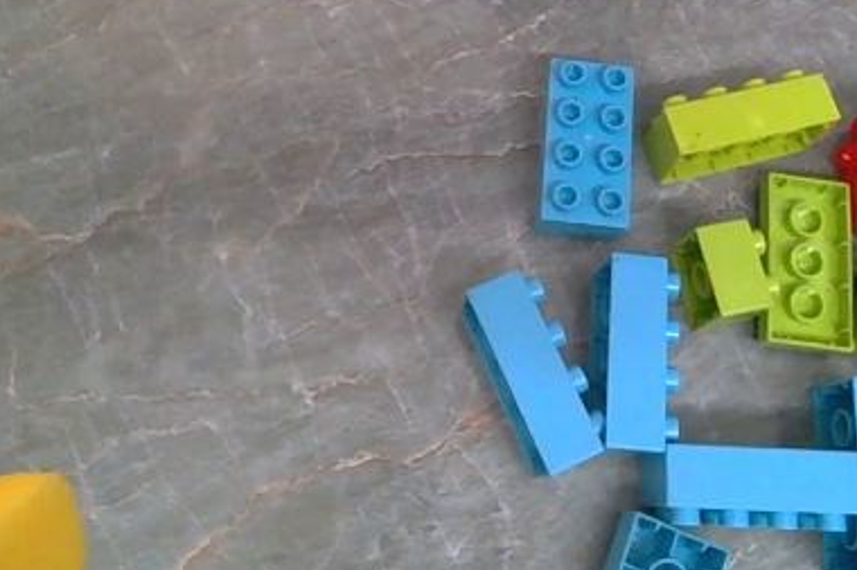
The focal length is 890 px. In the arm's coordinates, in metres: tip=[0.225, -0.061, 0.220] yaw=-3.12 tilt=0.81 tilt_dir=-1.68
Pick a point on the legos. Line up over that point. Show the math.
Legos: pixel (813, 251)
Where the gripper would land: (416, 515)
Error right in the image ~ 0.142 m
Error up in the image ~ 0.091 m
Image right, in the arm's axes = (cos(yaw), sin(yaw)) = (cos(-3.12), sin(-3.12)) = (-1.000, -0.022)
Image up, in the arm's axes = (-sin(yaw), cos(yaw)) = (0.022, -1.000)
Move = error right * image right + error up * image up = 0.142 * (-1.000, -0.022) + 0.091 * (0.022, -1.000) = (-0.140, -0.094) m
New position = tip + move = (0.225, -0.061) + (-0.140, -0.094) = (0.085, -0.155) m
Length of the move = sqrt((-0.140)**2 + (-0.094)**2) = 0.169 m
Already lined up (within 0.02 m)? 0.169 >= 0.02, so no
